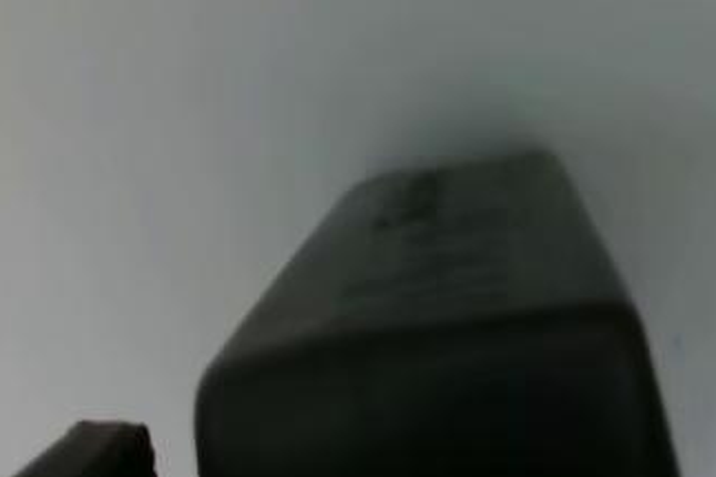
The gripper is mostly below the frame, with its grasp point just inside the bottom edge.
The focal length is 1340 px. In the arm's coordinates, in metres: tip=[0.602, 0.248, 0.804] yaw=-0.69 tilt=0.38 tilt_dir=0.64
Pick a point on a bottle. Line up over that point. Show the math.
Bottle: at (444, 411)
Where the gripper would land: (556, 455)
Offset right in the image ≈ -0.012 m
Offset up in the image ≈ 0.010 m
Image right, in the arm's axes = (cos(yaw), sin(yaw)) = (cos(-0.69), sin(-0.69)) = (0.771, -0.637)
Image up, in the arm's axes = (-sin(yaw), cos(yaw)) = (0.637, 0.771)
Move = offset right × image right + offset up × image up = -0.012 × (0.771, -0.637) + 0.010 × (0.637, 0.771) = (-0.003, 0.015) m
Target = tip + move = (0.602, 0.248) + (-0.003, 0.015) = (0.599, 0.263) m
Distance to move = √((-0.003)² + 0.015²) = 0.015 m
Lined up to begin with (within 0.02 m)? 0.015 < 0.02, so yes
